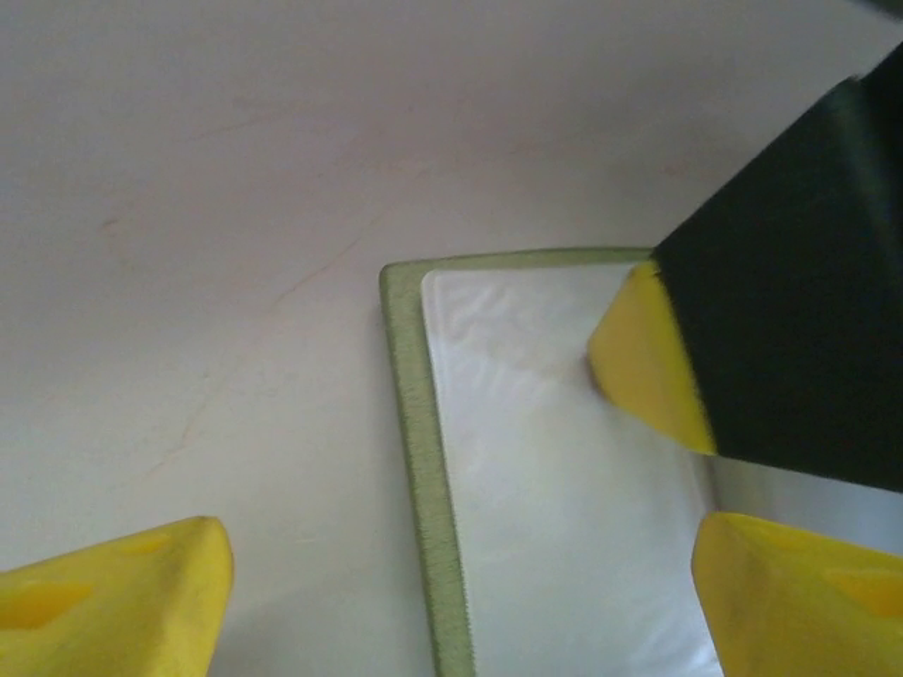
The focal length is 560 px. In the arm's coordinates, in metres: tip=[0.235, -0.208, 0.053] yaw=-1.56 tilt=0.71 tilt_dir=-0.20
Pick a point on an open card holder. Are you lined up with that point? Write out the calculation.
Open card holder: pixel (423, 466)
Going straight down, the gripper lands at: (433, 524)
Error right in the image: about -0.002 m
Error up in the image: about 0.014 m
Image right, in the arm's axes = (cos(yaw), sin(yaw)) = (cos(-1.56), sin(-1.56)) = (0.011, -1.000)
Image up, in the arm's axes = (-sin(yaw), cos(yaw)) = (1.000, 0.011)
Move = error right * image right + error up * image up = -0.002 * (0.011, -1.000) + 0.014 * (1.000, 0.011) = (0.014, 0.002) m
Goal = tip + move = (0.235, -0.208) + (0.014, 0.002) = (0.249, -0.206) m
Length of the move = sqrt(0.014^2 + 0.002^2) = 0.014 m
Lined up (within 0.02 m)? 0.014 < 0.02, so yes
